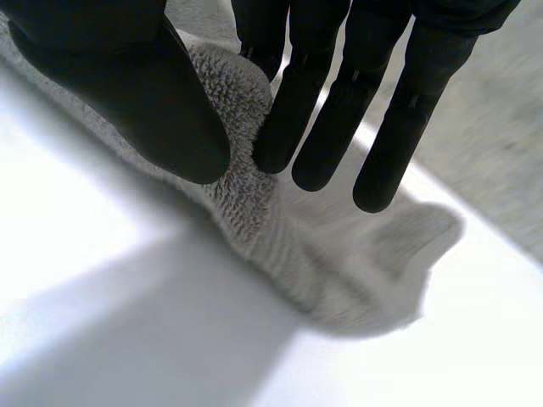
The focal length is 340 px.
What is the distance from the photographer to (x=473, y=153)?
539 millimetres

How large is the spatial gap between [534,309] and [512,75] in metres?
0.34

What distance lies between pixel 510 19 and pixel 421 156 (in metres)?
0.23

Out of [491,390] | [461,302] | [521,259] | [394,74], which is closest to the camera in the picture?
[491,390]

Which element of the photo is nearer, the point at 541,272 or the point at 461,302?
the point at 461,302

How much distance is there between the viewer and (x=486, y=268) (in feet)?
1.25

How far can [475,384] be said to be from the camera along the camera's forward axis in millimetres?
236

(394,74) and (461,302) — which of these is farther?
(394,74)

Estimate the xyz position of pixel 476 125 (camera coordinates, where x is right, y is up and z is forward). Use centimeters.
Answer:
(33.0, 12.0, 52.6)

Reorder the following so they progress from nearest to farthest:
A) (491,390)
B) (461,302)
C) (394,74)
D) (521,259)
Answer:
(491,390) < (461,302) < (521,259) < (394,74)

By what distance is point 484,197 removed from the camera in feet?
1.80

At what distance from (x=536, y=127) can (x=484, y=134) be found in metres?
0.07

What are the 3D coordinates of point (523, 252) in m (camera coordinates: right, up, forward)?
(0.413, -0.083, 0.534)

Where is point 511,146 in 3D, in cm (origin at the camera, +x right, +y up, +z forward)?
(37.4, 8.4, 51.0)

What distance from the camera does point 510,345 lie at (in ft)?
0.94

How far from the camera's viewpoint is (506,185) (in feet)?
1.73

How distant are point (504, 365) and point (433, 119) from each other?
406 millimetres

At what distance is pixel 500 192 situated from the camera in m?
0.53

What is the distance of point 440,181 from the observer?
22.57 inches

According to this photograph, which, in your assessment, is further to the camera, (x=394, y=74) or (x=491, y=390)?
(x=394, y=74)

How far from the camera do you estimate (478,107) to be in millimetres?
519

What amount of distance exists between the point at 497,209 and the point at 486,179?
0.172 ft

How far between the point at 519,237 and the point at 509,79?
0.25 meters
